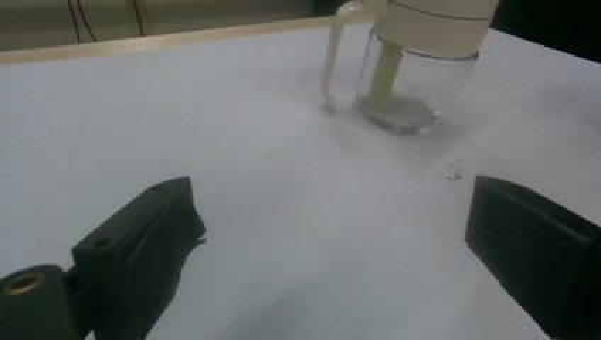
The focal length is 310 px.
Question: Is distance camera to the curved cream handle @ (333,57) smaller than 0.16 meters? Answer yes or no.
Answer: no

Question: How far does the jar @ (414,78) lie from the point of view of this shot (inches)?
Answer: The camera is 9.0 inches from the jar @ (414,78).

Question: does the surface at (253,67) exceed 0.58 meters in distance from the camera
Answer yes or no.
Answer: no

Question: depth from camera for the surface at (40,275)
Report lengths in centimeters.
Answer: The camera is 5.7 centimeters from the surface at (40,275).

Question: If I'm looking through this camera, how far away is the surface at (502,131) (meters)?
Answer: Close to 0.284 meters.

